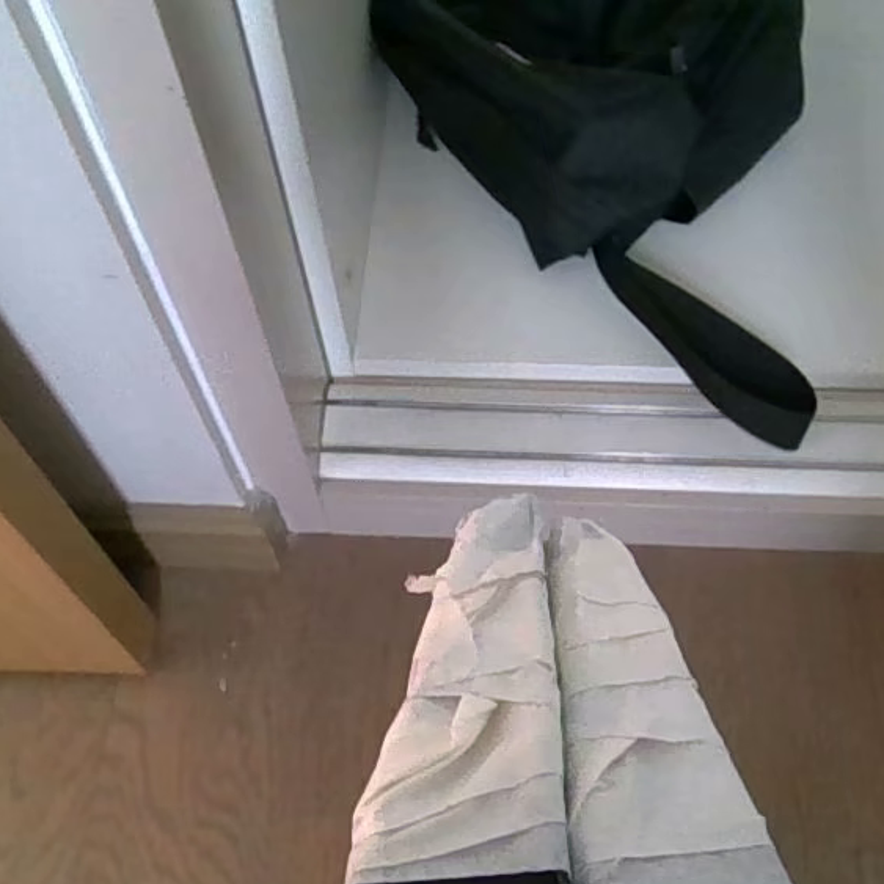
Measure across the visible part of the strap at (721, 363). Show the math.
True size ≈ 18.7 cm
Edges: (604, 281), (809, 424)
Size in the image = √((809 - 604)² + (424 - 281)²) = 250 px
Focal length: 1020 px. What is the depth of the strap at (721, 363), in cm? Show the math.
Depth = focal length · true size / size in the image = 1020 · 18.7 / 250 = 76.3 cm
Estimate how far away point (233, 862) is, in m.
0.694
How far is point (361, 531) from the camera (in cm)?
80.0
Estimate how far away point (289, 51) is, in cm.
56.1
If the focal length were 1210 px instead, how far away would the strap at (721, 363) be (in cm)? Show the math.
Depth = focal length · true size / size in the image = 1210 · 18.7 / 250 = 90.5 cm
